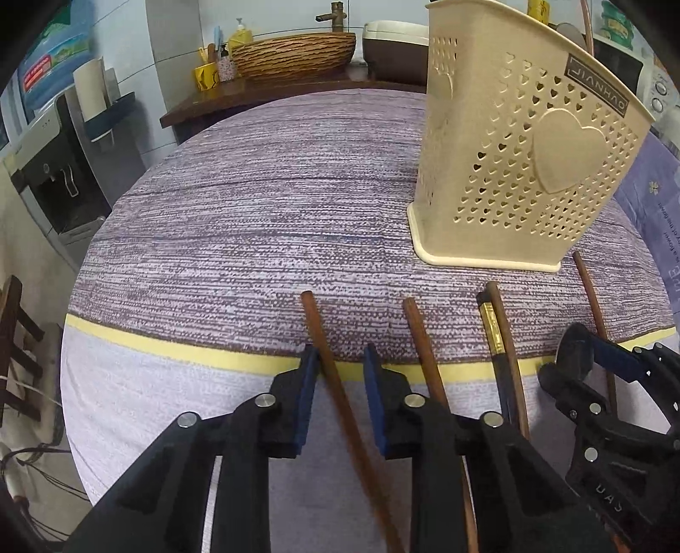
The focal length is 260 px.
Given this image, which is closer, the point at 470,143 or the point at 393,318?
the point at 470,143

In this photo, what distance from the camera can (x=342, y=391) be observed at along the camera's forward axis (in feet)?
0.389

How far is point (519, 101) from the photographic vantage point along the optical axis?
0.068 metres

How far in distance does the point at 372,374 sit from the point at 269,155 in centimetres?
25.1

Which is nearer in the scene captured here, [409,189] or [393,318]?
[393,318]

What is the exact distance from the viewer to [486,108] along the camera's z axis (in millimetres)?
76

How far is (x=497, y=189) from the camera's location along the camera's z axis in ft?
0.366

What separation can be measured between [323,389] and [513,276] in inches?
5.83

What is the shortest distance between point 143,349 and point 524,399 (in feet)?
0.750

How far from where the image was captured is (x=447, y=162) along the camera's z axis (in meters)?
0.108

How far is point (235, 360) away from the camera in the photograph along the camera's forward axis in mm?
128

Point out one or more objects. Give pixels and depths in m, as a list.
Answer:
- tablecloth [255, 221]: 0.188 m
- black chopstick [493, 336]: 0.128 m

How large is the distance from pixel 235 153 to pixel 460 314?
28.8cm

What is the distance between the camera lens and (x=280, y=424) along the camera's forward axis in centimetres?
6.7

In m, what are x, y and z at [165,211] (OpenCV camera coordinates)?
(-0.171, -0.072, 0.205)

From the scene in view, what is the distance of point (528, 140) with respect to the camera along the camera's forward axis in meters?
0.082

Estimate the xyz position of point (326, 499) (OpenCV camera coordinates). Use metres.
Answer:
(-0.007, 0.096, 0.089)

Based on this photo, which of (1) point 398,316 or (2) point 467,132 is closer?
(2) point 467,132
